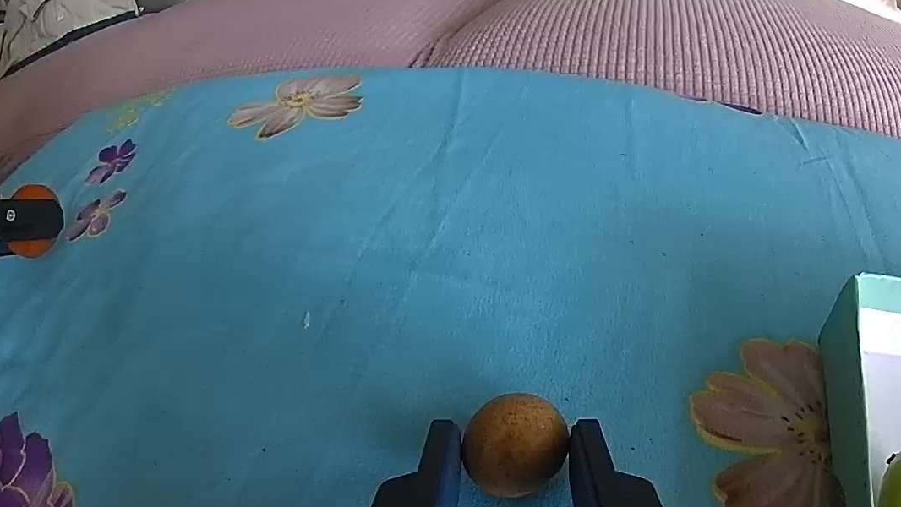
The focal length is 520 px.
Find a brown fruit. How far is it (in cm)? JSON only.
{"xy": [518, 432], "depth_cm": 11.8}
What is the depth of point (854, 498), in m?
0.095
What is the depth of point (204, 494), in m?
0.124
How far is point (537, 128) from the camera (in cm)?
24.3
